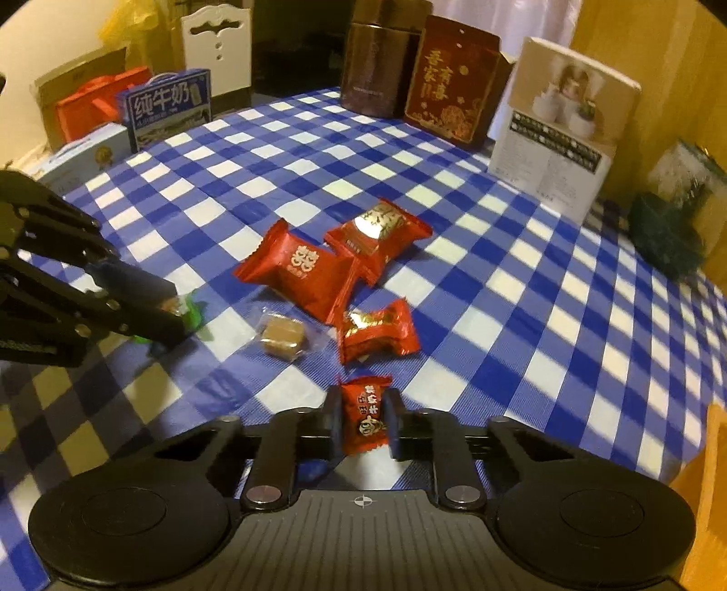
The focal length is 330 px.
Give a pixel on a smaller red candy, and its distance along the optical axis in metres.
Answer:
(380, 330), 0.182 metres

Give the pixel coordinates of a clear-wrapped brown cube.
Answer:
(281, 337)

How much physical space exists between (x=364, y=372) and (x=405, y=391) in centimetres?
2.5

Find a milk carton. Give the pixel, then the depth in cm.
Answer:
(171, 106), 59.5 cm

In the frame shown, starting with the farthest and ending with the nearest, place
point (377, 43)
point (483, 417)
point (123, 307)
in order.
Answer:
point (377, 43) > point (483, 417) > point (123, 307)

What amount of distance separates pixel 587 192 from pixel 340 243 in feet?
0.929

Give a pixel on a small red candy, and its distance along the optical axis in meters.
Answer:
[365, 416], 0.134 meters

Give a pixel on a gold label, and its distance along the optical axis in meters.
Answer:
(380, 231), 0.220 meters

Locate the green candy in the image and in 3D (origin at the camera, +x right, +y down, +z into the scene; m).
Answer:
(192, 311), at (-0.096, -0.002, 0.177)

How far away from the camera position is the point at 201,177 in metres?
0.279

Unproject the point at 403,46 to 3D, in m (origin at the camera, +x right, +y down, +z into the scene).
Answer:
(0.057, -0.357, 0.346)

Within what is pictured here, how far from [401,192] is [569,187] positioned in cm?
19.4

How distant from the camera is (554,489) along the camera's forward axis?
0.175ft

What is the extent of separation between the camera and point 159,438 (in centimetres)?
14.0

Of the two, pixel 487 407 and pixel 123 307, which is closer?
pixel 123 307

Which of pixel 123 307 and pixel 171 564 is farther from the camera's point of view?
pixel 123 307

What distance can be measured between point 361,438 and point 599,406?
0.164 metres

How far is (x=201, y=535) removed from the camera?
4.3cm

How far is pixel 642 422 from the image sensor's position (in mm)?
173

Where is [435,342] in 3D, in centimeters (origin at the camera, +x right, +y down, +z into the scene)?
(4.4, 1.6, 19.9)

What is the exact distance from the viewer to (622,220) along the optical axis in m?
0.359

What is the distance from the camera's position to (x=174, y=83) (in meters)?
0.561

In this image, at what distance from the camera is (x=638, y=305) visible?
0.824 feet
